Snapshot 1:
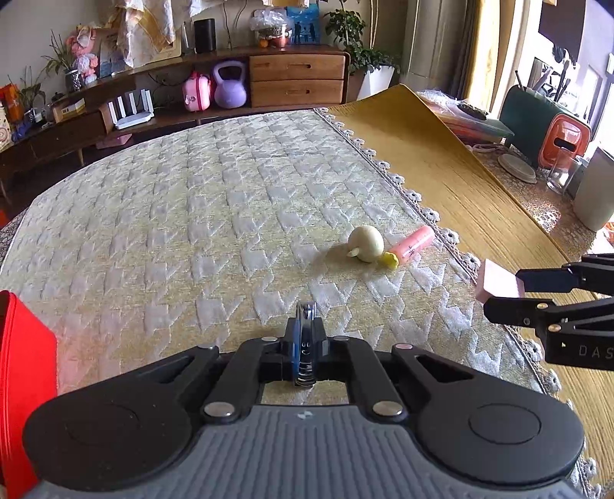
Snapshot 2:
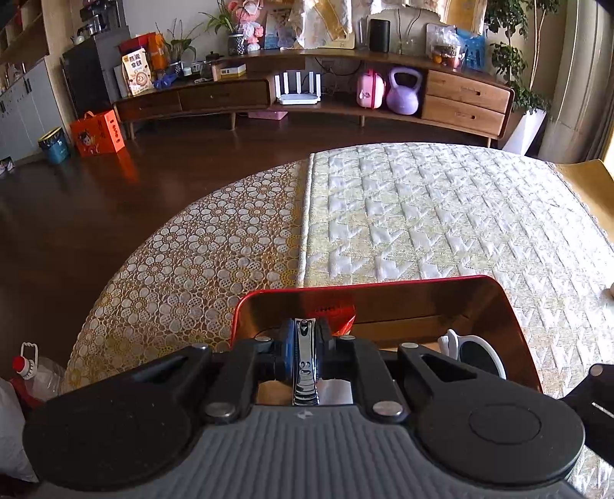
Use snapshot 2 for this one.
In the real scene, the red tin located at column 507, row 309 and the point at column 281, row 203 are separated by 10.3 in, point to point.
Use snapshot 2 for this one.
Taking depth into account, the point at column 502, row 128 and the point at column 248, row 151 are 56.4 in apart.
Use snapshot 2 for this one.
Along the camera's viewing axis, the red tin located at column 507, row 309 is 6.1 in out.
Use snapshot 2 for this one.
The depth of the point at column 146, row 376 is 2.7 in.
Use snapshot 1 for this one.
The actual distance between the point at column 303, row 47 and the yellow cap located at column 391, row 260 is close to 61.3 in.
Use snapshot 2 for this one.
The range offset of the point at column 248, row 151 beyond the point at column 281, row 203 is 42.7 in.
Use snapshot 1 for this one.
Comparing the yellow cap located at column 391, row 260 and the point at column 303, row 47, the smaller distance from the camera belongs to the yellow cap located at column 391, row 260.
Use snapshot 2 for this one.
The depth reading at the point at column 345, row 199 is 13.0 in.
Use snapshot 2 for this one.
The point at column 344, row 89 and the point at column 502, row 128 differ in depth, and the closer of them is the point at column 502, row 128.
